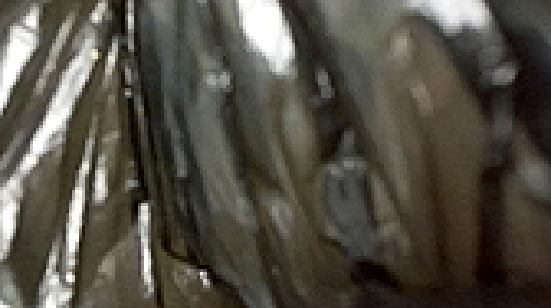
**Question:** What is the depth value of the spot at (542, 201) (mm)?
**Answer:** Around 110 mm.

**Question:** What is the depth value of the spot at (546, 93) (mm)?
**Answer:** Around 100 mm.

